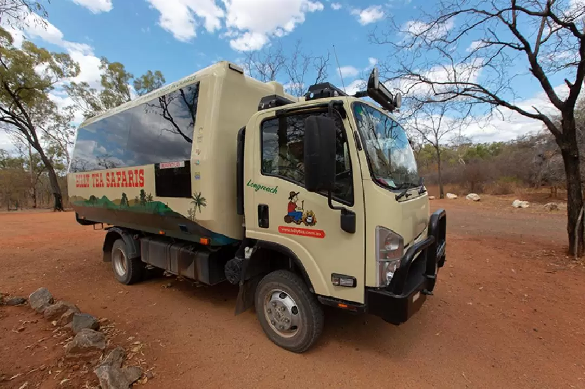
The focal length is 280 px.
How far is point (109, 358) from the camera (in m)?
2.771
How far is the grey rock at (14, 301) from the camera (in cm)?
428.1
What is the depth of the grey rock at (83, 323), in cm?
343.2
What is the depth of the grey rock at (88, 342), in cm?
287.3
